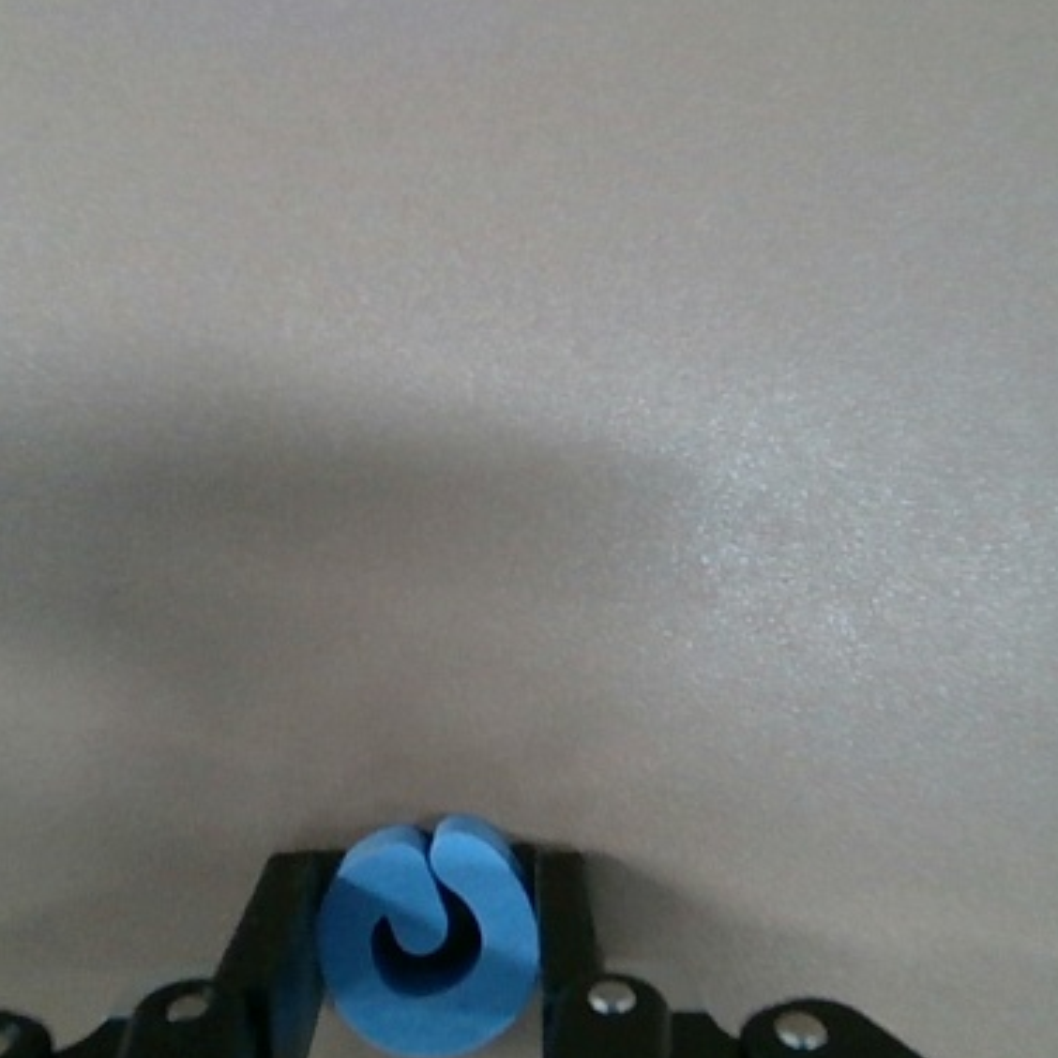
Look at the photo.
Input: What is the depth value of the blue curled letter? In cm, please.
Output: 14.6
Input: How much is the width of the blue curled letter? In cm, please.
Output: 3.0
